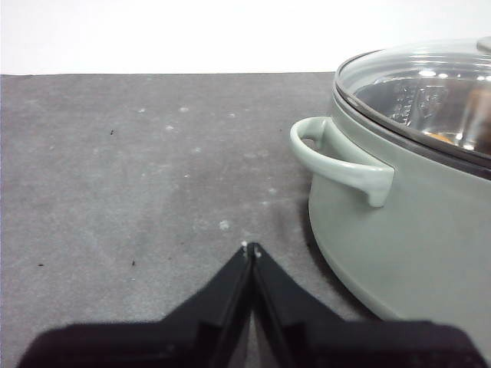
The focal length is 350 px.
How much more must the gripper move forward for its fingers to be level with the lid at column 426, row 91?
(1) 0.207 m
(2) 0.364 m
(1) 0.207 m
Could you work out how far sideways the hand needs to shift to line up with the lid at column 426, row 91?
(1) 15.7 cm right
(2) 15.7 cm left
(1) 15.7 cm right
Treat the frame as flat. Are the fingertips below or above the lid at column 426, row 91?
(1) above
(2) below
(2) below
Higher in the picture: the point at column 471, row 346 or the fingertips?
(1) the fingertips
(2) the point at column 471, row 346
(1) the fingertips
